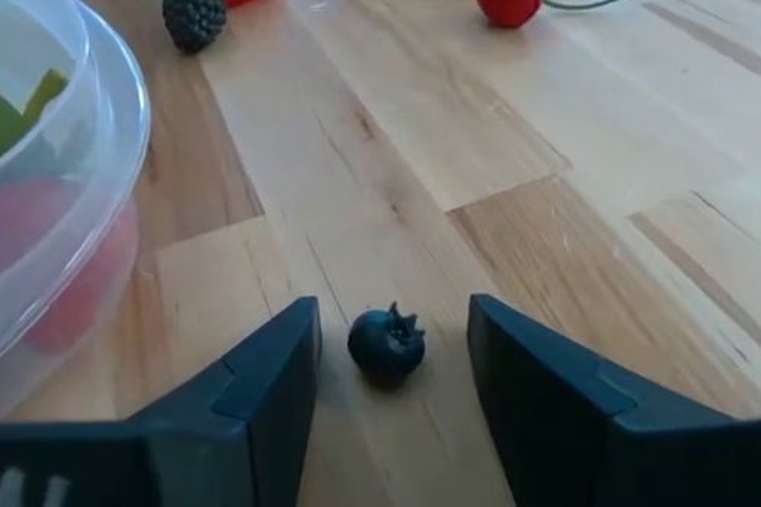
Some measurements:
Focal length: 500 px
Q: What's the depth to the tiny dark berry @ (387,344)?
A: 0.100 m
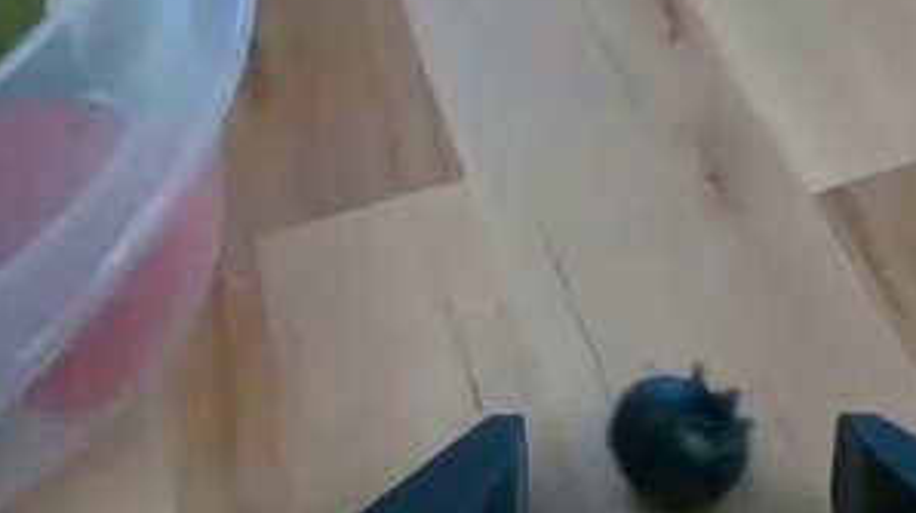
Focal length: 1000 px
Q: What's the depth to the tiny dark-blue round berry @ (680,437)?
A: 0.108 m
